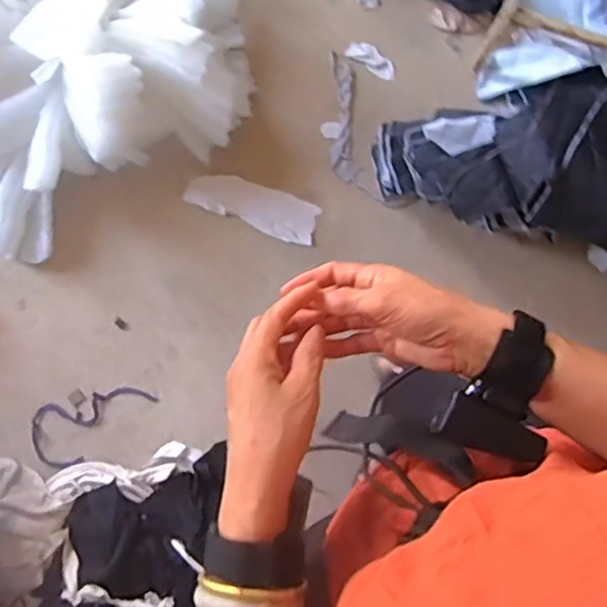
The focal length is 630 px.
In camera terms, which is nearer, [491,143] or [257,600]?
[257,600]

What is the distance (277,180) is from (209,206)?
0.17 m

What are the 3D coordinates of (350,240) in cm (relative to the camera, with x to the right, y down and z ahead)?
(9.9, -14.4, 138.4)

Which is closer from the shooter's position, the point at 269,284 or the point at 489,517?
the point at 489,517

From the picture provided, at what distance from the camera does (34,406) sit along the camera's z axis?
1323 mm

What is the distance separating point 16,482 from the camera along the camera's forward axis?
1.29 metres

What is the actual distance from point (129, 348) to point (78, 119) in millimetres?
486

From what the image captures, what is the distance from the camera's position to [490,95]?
1.41 meters

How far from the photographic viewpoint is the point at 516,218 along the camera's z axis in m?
1.24

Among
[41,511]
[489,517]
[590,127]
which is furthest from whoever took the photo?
[41,511]

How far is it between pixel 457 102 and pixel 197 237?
0.68 metres

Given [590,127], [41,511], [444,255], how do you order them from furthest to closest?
[444,255]
[41,511]
[590,127]

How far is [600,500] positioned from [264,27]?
135.4 cm

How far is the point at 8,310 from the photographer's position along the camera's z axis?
1347mm

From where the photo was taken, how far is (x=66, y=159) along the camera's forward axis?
1.24m

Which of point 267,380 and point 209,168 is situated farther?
point 209,168

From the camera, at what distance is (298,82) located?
1.43 metres

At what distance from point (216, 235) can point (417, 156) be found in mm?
462

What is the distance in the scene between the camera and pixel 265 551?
392mm

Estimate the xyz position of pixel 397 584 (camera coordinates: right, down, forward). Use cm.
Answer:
(4.5, 13.6, 34.1)

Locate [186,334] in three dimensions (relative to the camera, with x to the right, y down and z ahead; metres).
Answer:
(-0.249, 0.060, 1.349)

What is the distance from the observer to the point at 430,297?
0.46 m

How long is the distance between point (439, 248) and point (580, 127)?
37.8 centimetres
